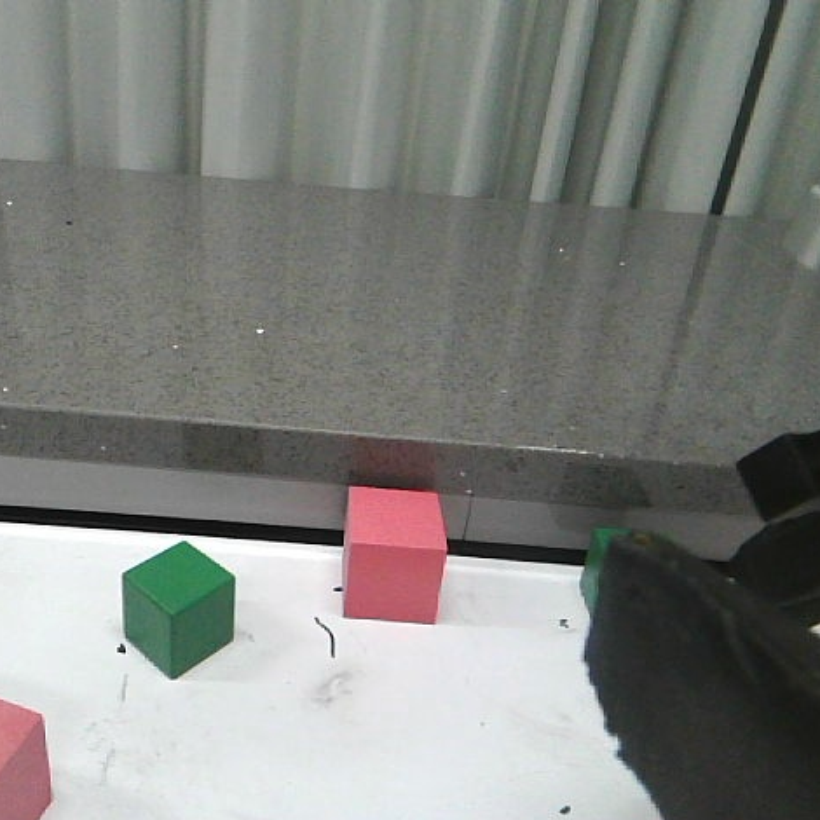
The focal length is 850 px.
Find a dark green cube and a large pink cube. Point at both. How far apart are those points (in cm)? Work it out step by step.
Dark green cube: at (178, 594), depth ≈ 48.1 cm
Large pink cube: at (395, 541), depth ≈ 51.8 cm
Difference across the image ≈ 12.8 cm
Depth difference = 51.8 − 48.1 = 3.7 cm
Total distance = √(difference across the image² + depth difference²) = √(12.8² + 3.7²) = 13.3 cm
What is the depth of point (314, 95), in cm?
110.3
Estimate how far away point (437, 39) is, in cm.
106.3
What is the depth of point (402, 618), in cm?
54.1
